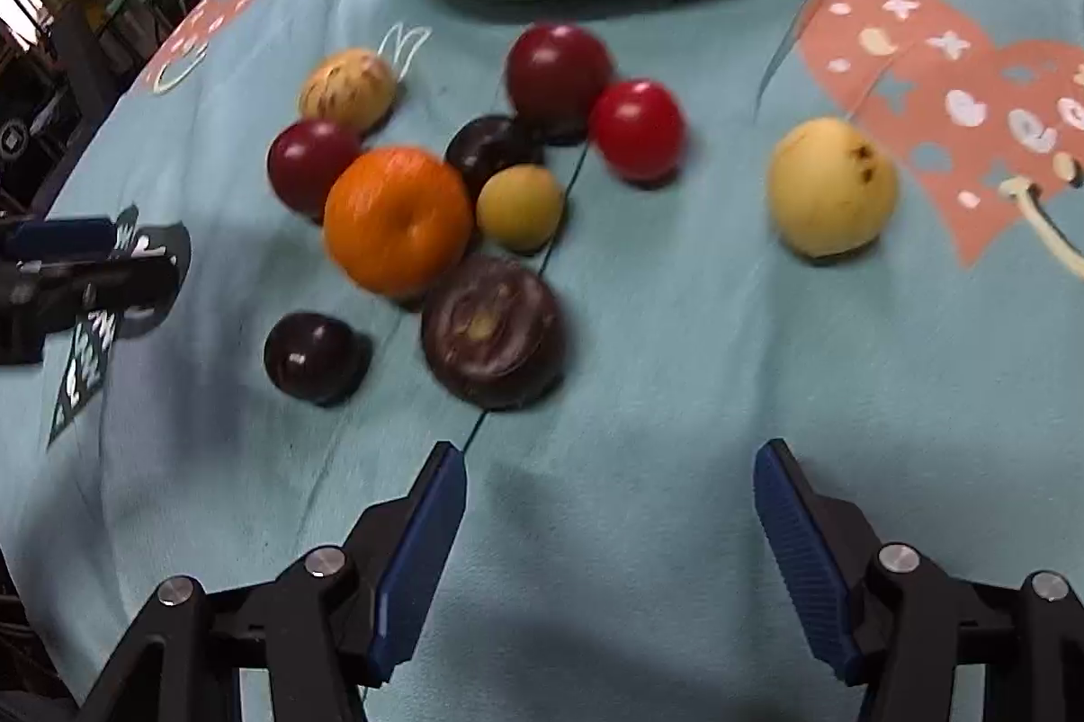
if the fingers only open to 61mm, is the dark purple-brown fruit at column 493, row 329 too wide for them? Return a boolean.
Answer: False
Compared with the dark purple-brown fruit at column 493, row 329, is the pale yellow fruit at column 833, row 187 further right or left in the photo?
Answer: right
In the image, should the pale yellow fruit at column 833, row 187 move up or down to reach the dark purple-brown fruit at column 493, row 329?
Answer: down
